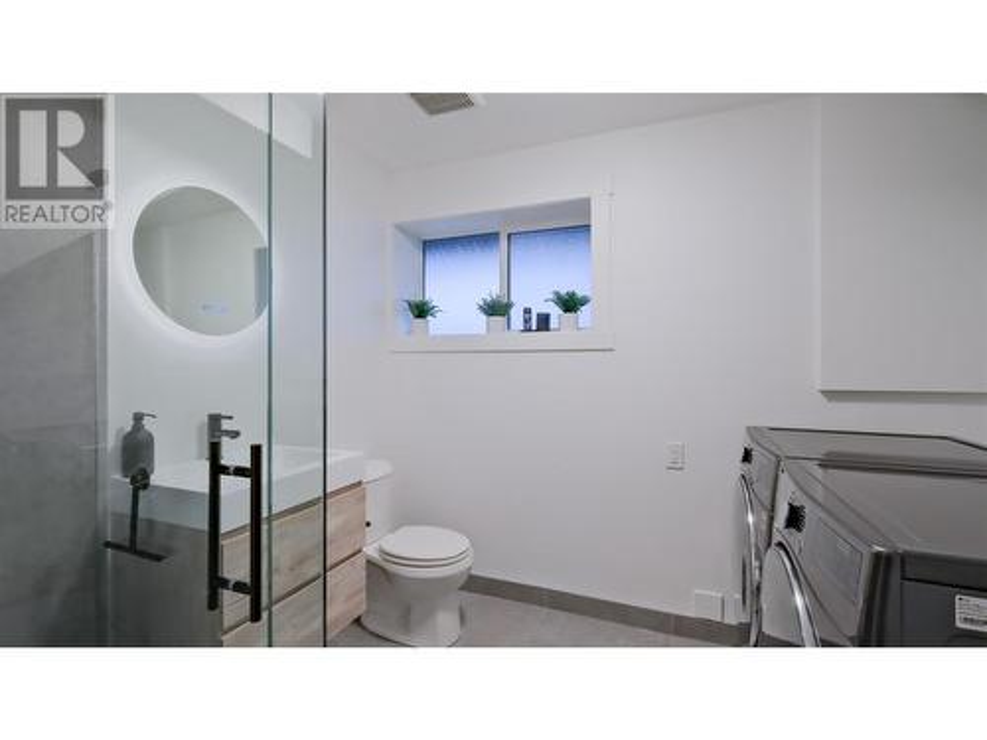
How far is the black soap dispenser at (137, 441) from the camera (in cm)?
128.2
